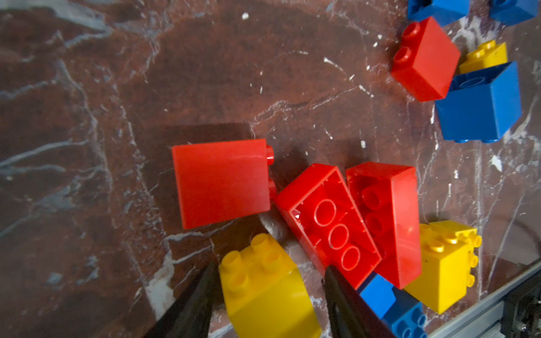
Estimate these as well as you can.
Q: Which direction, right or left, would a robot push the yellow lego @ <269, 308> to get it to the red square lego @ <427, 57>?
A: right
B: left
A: A
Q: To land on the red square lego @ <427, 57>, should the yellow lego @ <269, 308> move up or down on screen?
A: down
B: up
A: B
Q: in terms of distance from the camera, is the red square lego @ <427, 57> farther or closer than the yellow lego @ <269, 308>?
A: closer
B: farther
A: B
